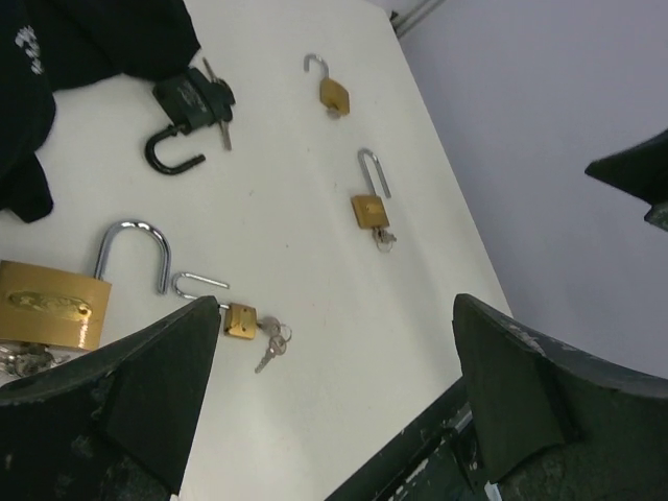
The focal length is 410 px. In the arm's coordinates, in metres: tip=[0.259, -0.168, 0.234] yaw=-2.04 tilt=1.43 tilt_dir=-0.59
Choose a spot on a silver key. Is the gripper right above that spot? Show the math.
Silver key: pixel (277, 347)
Where the gripper would land: (133, 389)
Gap right in the picture ≈ 0.120 m
Gap up in the picture ≈ 0.054 m
Picture right, in the arm's axes = (cos(yaw), sin(yaw)) = (cos(-2.04), sin(-2.04)) = (-0.452, -0.892)
Picture up, in the arm's axes = (-sin(yaw), cos(yaw)) = (0.892, -0.452)
Move = gap right × picture right + gap up × picture up = 0.120 × (-0.452, -0.892) + 0.054 × (0.892, -0.452) = (-0.006, -0.131) m
Target = tip + move = (0.259, -0.168) + (-0.006, -0.131) = (0.253, -0.299) m
Distance to move = √((-0.006)² + (-0.131)²) = 0.131 m
Lined up (within 0.02 m)? 0.131 ≥ 0.02, so no
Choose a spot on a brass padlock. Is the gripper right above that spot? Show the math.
Brass padlock: pixel (367, 206)
Where the gripper would land: (133, 389)
Gap right in the picture ≈ 0.236 m
Gap up in the picture ≈ 0.263 m
Picture right, in the arm's axes = (cos(yaw), sin(yaw)) = (cos(-2.04), sin(-2.04)) = (-0.452, -0.892)
Picture up, in the arm's axes = (-sin(yaw), cos(yaw)) = (0.892, -0.452)
Move = gap right × picture right + gap up × picture up = 0.236 × (-0.452, -0.892) + 0.263 × (0.892, -0.452) = (0.128, -0.329) m
Target = tip + move = (0.259, -0.168) + (0.128, -0.329) = (0.387, -0.497) m
Distance to move = √(0.128² + (-0.329)²) = 0.353 m
Lined up (within 0.02 m)? 0.353 ≥ 0.02, so no
